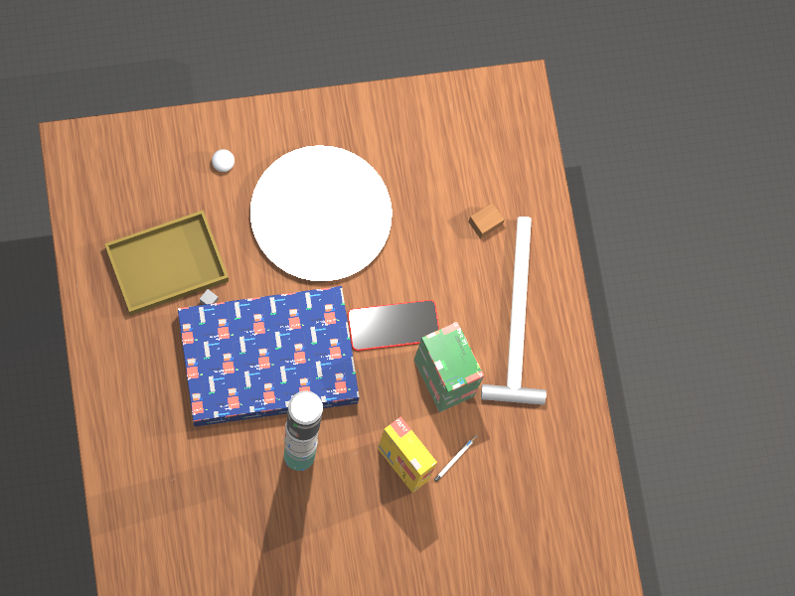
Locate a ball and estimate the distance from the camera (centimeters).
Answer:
[223, 160], 387.5 centimeters

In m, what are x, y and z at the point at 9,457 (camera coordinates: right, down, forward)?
(-0.790, 0.325, 4.520)

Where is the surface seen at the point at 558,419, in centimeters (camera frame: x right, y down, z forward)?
(27.9, 21.1, 384.0)

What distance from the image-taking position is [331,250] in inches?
152.91

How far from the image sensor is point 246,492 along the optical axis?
3.770 meters

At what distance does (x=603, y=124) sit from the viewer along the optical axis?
479.2 cm

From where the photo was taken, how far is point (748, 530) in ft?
15.052

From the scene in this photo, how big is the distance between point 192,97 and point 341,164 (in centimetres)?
91.3

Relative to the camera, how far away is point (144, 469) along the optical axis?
3768 mm

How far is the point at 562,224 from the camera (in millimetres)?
3930

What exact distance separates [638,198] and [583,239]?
153mm

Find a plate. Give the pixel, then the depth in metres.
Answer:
(321, 213), 3.900 metres

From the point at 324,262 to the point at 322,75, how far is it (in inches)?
39.19

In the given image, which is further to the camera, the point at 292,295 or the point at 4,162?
the point at 4,162

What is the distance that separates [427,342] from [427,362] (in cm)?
5.5

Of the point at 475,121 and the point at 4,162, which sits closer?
the point at 475,121

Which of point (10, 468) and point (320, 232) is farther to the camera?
point (10, 468)

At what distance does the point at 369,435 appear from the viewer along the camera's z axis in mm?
3809

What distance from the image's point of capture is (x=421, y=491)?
3791mm
